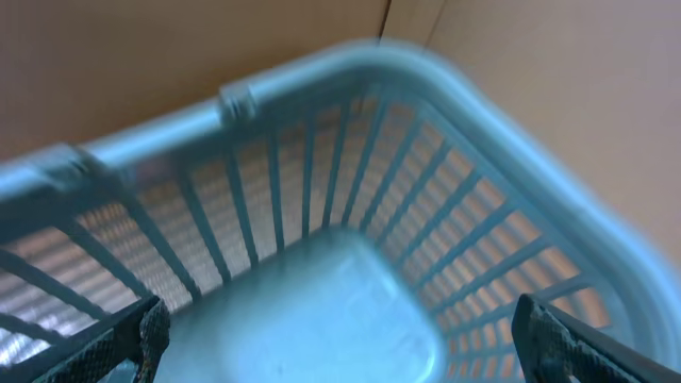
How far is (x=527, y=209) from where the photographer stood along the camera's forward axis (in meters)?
0.256

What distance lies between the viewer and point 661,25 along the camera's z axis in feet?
1.134

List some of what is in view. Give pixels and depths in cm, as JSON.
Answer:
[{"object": "blue basket", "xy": [427, 73], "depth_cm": 28.4}]

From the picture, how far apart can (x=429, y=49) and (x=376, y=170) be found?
33.9 cm

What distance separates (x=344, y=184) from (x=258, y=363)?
8.55 inches

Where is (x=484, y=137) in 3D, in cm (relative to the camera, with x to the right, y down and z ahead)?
(11.1, -4.2, 26.5)

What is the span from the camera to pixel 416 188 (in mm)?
349

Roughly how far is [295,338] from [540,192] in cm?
29.3

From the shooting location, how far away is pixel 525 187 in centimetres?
25.3

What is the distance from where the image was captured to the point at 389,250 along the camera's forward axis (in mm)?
434

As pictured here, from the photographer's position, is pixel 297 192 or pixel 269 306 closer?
pixel 297 192

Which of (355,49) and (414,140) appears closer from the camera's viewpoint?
(355,49)

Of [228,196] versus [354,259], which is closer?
[228,196]

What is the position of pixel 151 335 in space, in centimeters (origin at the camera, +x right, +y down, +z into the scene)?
(-4.9, 3.7, 8.8)

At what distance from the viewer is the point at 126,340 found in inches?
3.08

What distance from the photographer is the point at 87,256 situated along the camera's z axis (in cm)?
24.3

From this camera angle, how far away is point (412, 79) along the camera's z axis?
0.291 m

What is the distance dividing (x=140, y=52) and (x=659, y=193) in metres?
0.608
